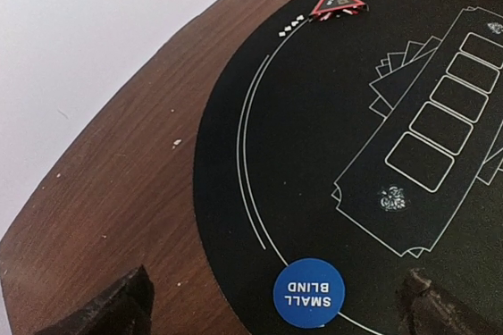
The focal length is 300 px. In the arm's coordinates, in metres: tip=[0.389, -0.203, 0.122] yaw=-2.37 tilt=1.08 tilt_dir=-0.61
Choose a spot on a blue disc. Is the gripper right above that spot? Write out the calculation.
Blue disc: at (310, 286)
Spot straight below the gripper: (328, 303)
Offset right in the image ≈ -0.012 m
Offset up in the image ≈ 0.013 m
Image right, in the arm's axes = (cos(yaw), sin(yaw)) = (cos(-2.37), sin(-2.37)) = (-0.717, -0.697)
Image up, in the arm's axes = (-sin(yaw), cos(yaw)) = (0.697, -0.717)
Move = offset right × image right + offset up × image up = -0.012 × (-0.717, -0.697) + 0.013 × (0.697, -0.717) = (0.018, -0.001) m
Target = tip + move = (0.389, -0.203) + (0.018, -0.001) = (0.407, -0.204) m
Length of the move = √(0.018² + (-0.001)²) = 0.018 m
Lined up (within 0.02 m)? 0.018 < 0.02, so yes
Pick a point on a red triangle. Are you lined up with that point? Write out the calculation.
Red triangle: at (328, 4)
Spot straight below the gripper: (328, 303)
Offset right in the image ≈ 0.035 m
Offset up in the image ≈ 0.298 m
Image right, in the arm's axes = (cos(yaw), sin(yaw)) = (cos(-2.37), sin(-2.37)) = (-0.717, -0.697)
Image up, in the arm's axes = (-sin(yaw), cos(yaw)) = (0.697, -0.717)
Move = offset right × image right + offset up × image up = 0.035 × (-0.717, -0.697) + 0.298 × (0.697, -0.717) = (0.183, -0.238) m
Target = tip + move = (0.389, -0.203) + (0.183, -0.238) = (0.572, -0.441) m
Length of the move = √(0.183² + (-0.238)²) = 0.300 m
Lined up (within 0.02 m)? 0.300 ≥ 0.02, so no
